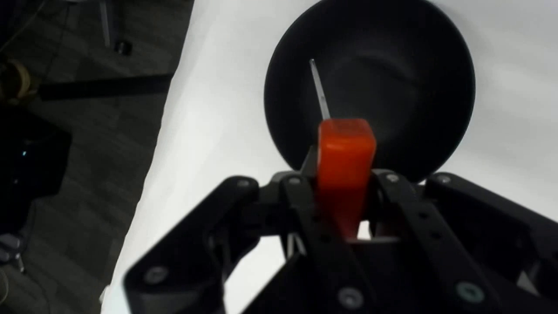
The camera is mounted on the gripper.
> The black bowl at x=418, y=87 from the orange handle at x=346, y=150, distance?
1. 0.151 meters
2. 0.347 meters
3. 0.229 meters
4. 0.099 meters
3.
> The point at x=96, y=29 from the point at x=175, y=100, distance?
1. 1.474 meters
2. 2.414 meters
3. 0.900 meters
1.
> The point at x=437, y=240 from the point at x=481, y=176, distance?
1. 0.265 meters
2. 0.188 meters
3. 0.134 meters
1.
> The point at x=265, y=19 from the point at x=352, y=153, distance?
1. 0.476 meters
2. 0.294 meters
2.
